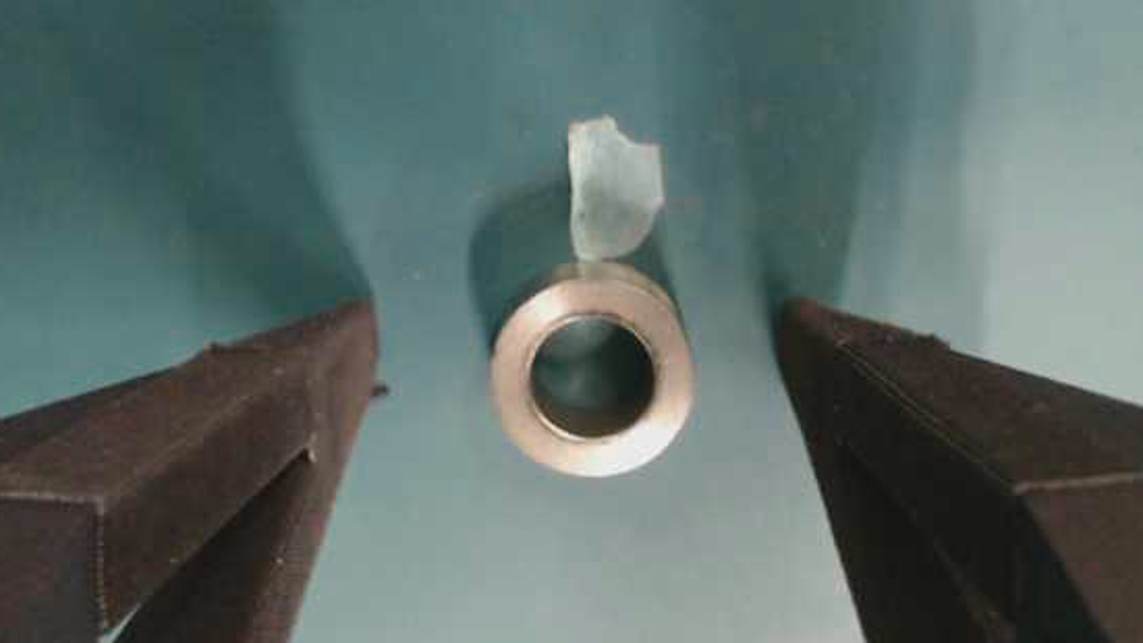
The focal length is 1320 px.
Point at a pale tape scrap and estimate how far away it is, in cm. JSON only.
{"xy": [612, 189], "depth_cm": 14.7}
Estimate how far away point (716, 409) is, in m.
0.153
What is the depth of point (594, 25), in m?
0.143
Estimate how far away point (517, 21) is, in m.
0.143
